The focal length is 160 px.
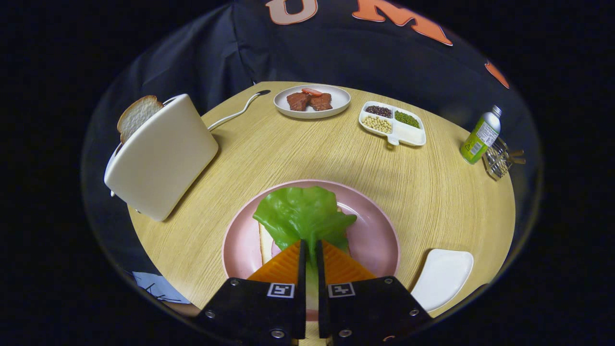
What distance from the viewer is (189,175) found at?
0.221 metres

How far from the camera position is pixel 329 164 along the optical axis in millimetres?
267

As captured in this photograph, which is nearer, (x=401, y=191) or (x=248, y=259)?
(x=248, y=259)

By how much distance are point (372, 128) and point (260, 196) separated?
25.9 centimetres

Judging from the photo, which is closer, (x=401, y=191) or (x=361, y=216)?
(x=361, y=216)

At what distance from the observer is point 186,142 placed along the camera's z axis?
19.0 centimetres

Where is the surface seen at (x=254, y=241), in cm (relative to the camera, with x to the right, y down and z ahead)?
(-7.3, 9.1, 17.6)

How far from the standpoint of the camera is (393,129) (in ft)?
0.956

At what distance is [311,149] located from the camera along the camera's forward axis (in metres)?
0.290

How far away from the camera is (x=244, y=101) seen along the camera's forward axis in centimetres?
45.6

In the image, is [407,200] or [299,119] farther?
[299,119]

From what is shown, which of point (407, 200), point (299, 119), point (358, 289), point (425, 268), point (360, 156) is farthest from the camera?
point (299, 119)

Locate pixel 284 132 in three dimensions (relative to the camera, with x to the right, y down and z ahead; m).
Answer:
(-0.060, -0.117, 0.326)

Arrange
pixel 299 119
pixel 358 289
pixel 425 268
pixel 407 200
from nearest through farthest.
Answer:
pixel 358 289 → pixel 425 268 → pixel 407 200 → pixel 299 119

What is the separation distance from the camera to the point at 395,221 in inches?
7.74

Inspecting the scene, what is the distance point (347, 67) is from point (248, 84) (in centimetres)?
62.1

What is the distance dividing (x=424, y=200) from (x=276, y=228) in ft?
0.752

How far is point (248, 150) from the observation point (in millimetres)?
297

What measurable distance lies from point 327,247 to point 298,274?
0.153 feet

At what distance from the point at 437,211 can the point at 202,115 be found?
3.748 feet

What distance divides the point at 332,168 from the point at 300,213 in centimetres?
12.7

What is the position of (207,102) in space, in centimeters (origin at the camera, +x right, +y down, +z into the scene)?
(-62.3, -52.8, 67.8)

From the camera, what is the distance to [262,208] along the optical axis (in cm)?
16.7
